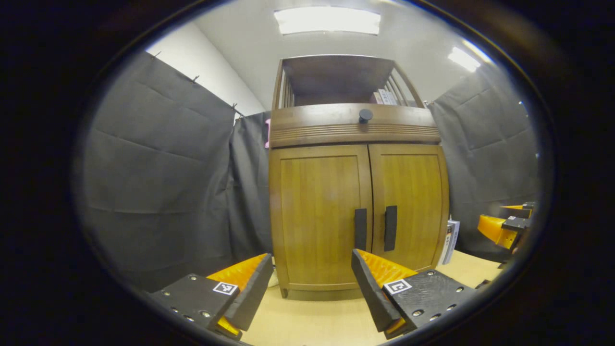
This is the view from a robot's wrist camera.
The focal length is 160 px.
Depth reading at the spot at column 369, row 268 (cm)? Leave out the unit. 9.6
Check whether the spot at column 231, row 273 lies at a greater depth than the spot at column 374, row 208. True or false? False
The spot at column 207, row 261 and the spot at column 313, row 220: which is further from the camera? spot at column 207, row 261
distance from camera to the spot at column 436, row 205 (cm)? Leave out the unit. 28.3
depth from camera for the spot at column 433, row 131
Answer in cm. Leave out the unit. 31.5
how far between the spot at column 433, row 131 and the spot at column 369, row 268
Answer in cm. Leave out the unit. 44.4
